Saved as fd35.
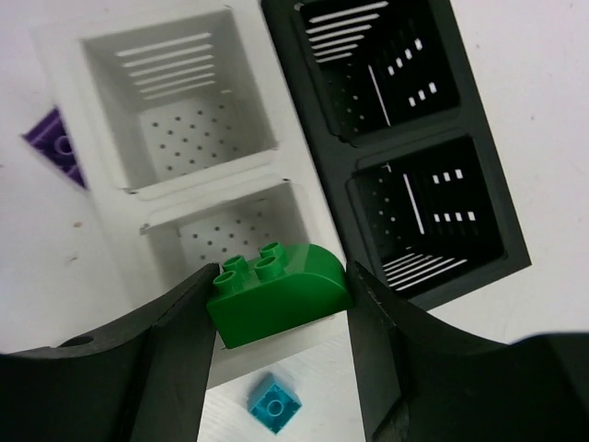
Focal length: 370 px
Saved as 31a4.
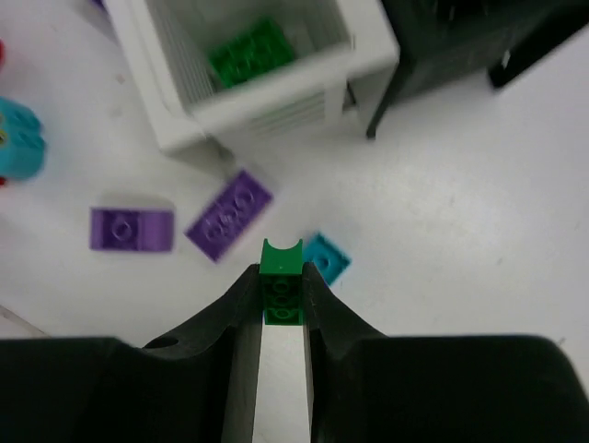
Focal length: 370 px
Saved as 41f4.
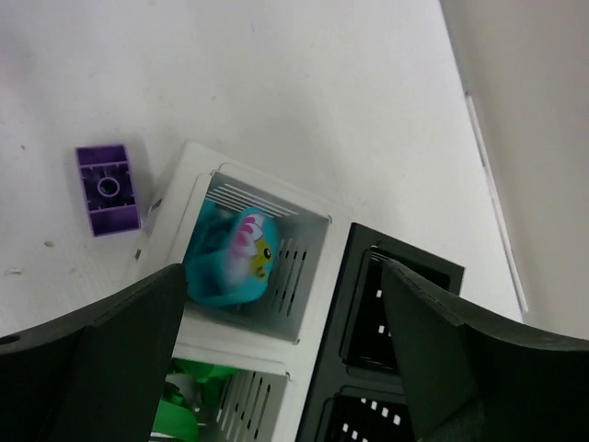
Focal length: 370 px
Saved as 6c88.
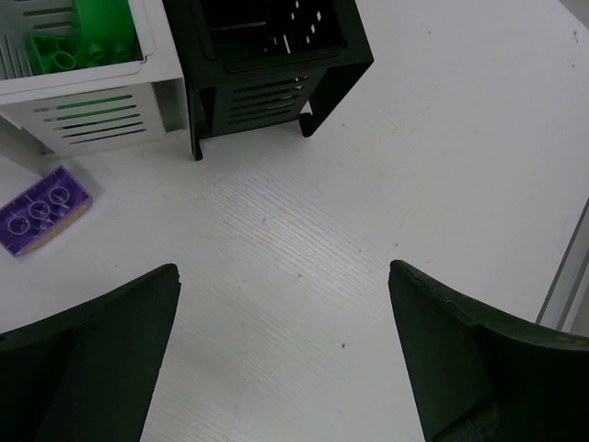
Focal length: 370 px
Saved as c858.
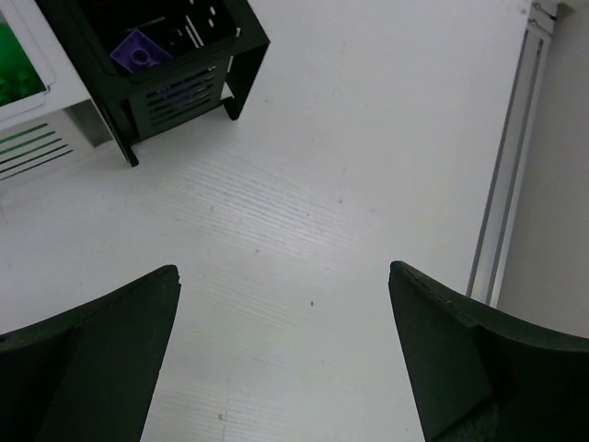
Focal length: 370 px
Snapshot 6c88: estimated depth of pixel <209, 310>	29.4 cm
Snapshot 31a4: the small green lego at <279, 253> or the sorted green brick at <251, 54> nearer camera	The small green lego
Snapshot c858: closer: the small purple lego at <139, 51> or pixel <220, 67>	Pixel <220, 67>
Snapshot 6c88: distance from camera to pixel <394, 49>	37.2 cm
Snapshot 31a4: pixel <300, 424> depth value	27.6 cm
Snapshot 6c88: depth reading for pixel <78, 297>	27.1 cm
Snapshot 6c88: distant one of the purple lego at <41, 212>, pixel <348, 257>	Pixel <348, 257>
